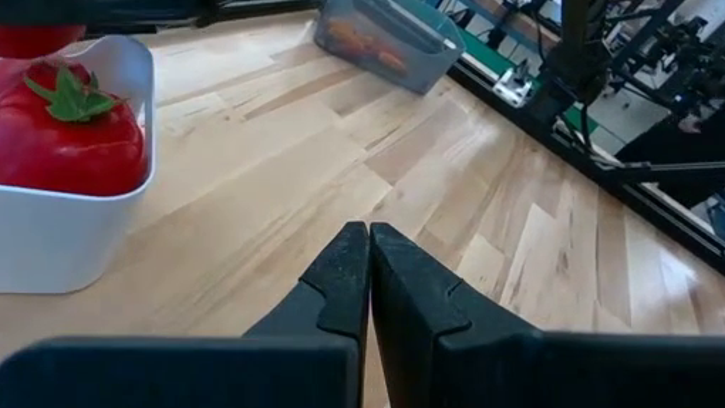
Do you know how far the fingertips are from the white basket located at x=0, y=225, in cm?
15.7 cm
